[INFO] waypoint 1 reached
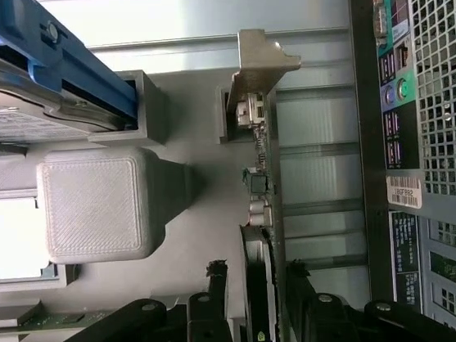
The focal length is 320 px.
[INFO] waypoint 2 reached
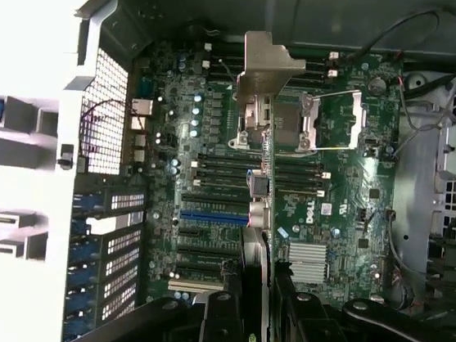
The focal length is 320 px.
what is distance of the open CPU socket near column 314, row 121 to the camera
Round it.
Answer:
Roughly 14 in.
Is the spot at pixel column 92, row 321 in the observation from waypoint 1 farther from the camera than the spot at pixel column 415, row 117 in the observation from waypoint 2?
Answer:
No.
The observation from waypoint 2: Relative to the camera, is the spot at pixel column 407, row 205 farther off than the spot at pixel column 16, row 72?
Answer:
No.
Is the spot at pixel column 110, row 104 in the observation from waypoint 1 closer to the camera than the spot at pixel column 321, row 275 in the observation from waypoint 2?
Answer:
Yes.
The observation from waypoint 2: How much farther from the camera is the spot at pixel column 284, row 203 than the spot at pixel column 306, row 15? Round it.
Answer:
Roughly 2 in.
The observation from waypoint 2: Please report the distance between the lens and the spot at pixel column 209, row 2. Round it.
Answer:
Roughly 12 in.
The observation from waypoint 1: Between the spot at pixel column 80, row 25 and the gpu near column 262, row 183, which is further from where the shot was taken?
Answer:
The spot at pixel column 80, row 25.
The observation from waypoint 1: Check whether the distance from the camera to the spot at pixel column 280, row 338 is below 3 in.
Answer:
No.
